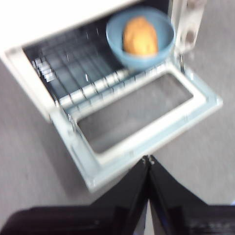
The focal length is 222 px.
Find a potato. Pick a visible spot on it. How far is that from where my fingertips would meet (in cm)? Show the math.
Where the fingertips would meet: pixel (149, 171), depth: about 12.3 cm
Potato: pixel (140, 36), depth: about 40.0 cm
Ahead = object depth - fingertip depth = 40.0 - 12.3 = 27.7 cm
Right of the fingertips: about -1.5 cm
Down from the fingertips: about -17.6 cm
Total distance = sqrt(ahead^2 + right^2 + down^2) = sqrt(27.7^2 + (-1.5)^2 + (-17.6)^2) = 32.9 cm
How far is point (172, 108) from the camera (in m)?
0.47
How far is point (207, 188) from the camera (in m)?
0.39
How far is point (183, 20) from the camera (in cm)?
42.8
